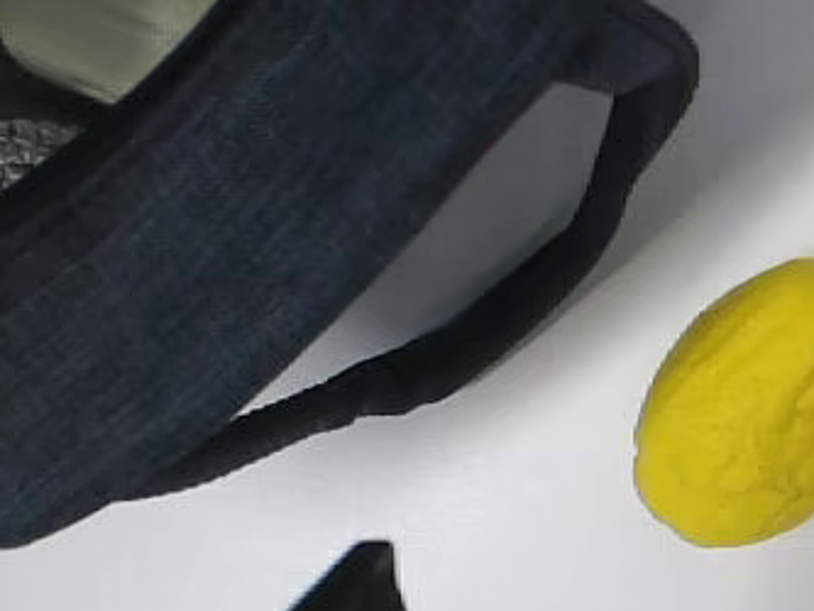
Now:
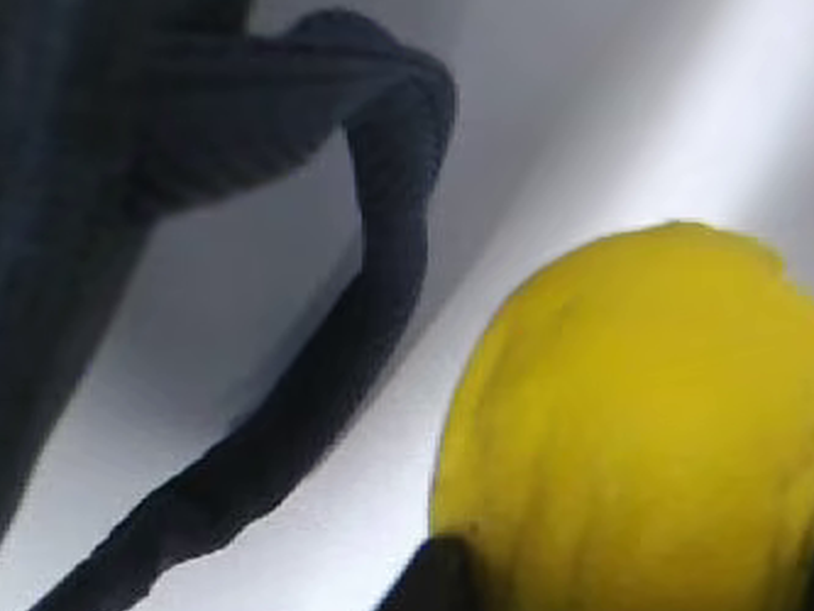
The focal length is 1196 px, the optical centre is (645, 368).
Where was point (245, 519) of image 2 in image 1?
[418, 405]
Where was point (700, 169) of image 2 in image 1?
out of view
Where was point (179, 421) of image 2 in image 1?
[379, 329]
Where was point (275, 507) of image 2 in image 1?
[438, 406]
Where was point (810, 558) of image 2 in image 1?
on the gripper
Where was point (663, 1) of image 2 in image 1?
out of view
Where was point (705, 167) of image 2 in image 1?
out of view
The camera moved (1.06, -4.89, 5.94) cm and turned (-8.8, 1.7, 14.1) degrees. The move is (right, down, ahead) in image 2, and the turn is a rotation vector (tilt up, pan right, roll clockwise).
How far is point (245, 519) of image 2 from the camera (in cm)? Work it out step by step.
Same point in image 1: (418, 405)
Lens distortion: small
With the camera's turn undone = (418, 405) rotated by (8.8, -1.7, -14.1) degrees = (374, 281)
Parallax in y = 281 - 519 = -238 px
Pixels from centre = 281 - 368 = -87 px
Depth = (focal length × move down - pixels from centre × move ahead) / parallax = (1196 × (-4.89) - (-87) × 5.94) / (-238) = (-5848.44 - (-516.78)) / (-238) = -5331.66 / (-238) = 22.4 cm
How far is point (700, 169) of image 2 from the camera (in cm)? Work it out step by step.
Same point in image 1: out of view, so can't triangulate
Estimated depth ≈ 21.1 cm
